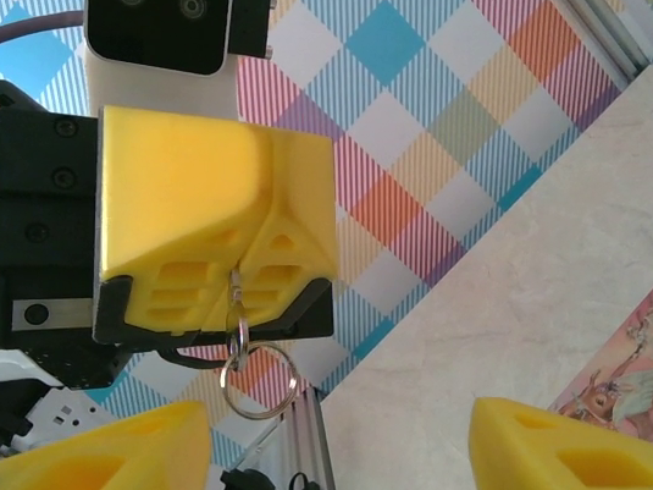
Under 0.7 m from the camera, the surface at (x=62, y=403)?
Yes.

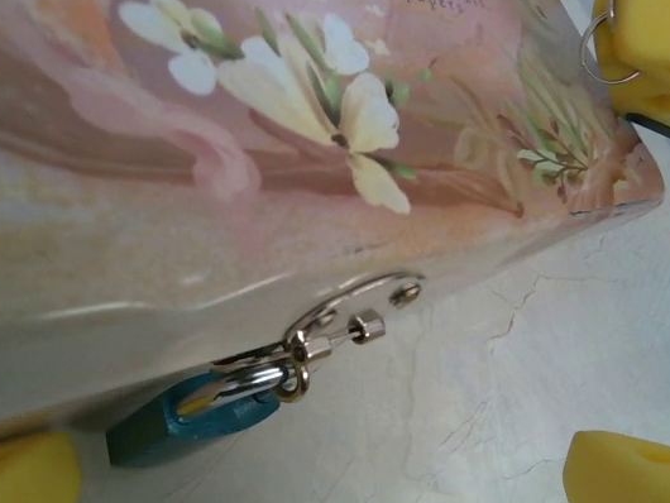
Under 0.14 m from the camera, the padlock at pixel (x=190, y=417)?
Yes.

